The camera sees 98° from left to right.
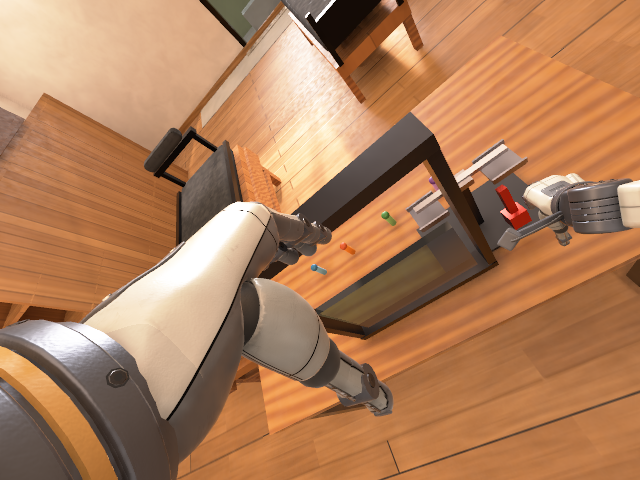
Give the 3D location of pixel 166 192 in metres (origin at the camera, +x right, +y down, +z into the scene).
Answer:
(-2.161, -0.669, 3.943)

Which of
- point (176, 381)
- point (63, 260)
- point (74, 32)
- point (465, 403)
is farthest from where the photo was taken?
point (74, 32)

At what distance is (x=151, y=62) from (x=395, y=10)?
4.342 metres

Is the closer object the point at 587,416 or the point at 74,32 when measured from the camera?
the point at 587,416

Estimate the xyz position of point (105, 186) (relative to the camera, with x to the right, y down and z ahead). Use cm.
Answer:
(-245.9, -61.3, 321.1)

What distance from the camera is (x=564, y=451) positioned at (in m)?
1.101

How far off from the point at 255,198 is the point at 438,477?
1.998 meters

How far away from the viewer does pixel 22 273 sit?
2.147 m

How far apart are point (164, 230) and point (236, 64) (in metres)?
3.319

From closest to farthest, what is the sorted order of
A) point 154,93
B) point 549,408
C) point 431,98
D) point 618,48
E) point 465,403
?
point 431,98, point 549,408, point 465,403, point 618,48, point 154,93

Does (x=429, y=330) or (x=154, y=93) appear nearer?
(x=429, y=330)

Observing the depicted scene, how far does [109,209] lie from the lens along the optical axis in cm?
307.1

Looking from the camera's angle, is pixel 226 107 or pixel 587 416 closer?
pixel 587 416

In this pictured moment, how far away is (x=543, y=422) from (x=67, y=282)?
10.785ft

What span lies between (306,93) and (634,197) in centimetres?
338.0

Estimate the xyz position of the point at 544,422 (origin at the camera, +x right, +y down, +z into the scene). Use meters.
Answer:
(0.931, 0.757, 1.162)

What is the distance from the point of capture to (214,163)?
237.2 centimetres

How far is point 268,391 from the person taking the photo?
41.35 inches

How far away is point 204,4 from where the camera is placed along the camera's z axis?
4.233 meters

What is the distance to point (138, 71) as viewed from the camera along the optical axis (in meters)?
4.627

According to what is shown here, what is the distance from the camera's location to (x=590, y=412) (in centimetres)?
109.5

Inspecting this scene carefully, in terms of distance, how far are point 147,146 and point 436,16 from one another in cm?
545.0

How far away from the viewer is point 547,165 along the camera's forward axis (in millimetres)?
748
